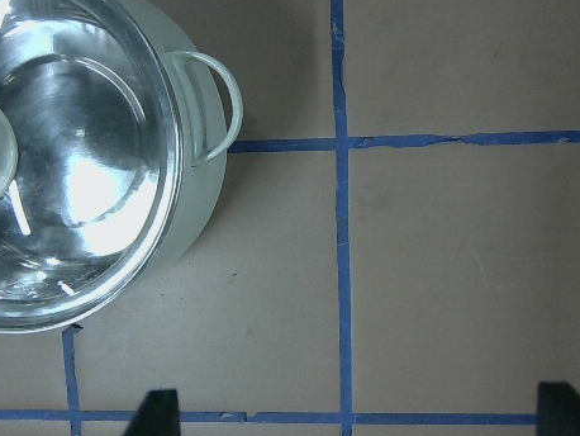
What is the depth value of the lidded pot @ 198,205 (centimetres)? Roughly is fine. 42
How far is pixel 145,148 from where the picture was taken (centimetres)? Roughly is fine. 45
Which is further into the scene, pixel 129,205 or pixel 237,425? pixel 237,425
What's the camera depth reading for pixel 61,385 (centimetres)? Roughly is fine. 54
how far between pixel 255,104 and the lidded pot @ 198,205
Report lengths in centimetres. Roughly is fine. 11
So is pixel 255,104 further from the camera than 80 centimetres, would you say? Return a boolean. False
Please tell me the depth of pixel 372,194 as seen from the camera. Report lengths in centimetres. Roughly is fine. 48
